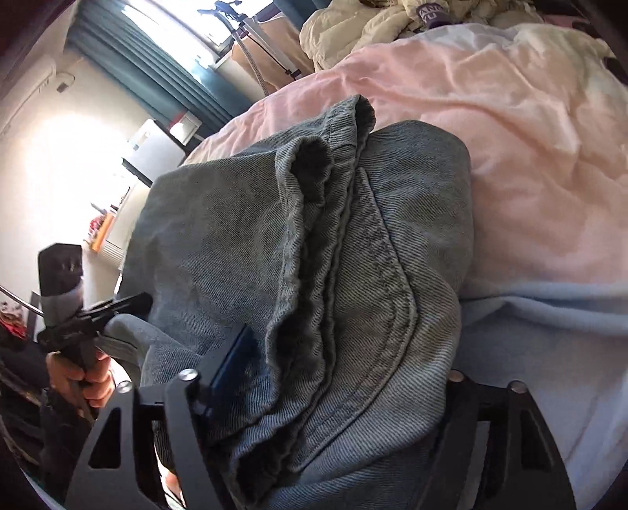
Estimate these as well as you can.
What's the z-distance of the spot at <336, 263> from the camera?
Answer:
The spot at <336, 263> sits about 3.4 inches away.
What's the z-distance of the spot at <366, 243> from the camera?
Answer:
The spot at <366, 243> sits about 3.4 inches away.
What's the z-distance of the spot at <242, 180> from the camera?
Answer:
The spot at <242, 180> sits about 4.9 inches away.
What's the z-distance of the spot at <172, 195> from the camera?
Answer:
The spot at <172, 195> sits about 6.5 inches away.
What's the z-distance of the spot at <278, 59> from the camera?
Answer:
The spot at <278, 59> sits about 31.8 inches away.
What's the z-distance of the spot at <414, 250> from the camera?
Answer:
The spot at <414, 250> sits about 3.2 inches away.
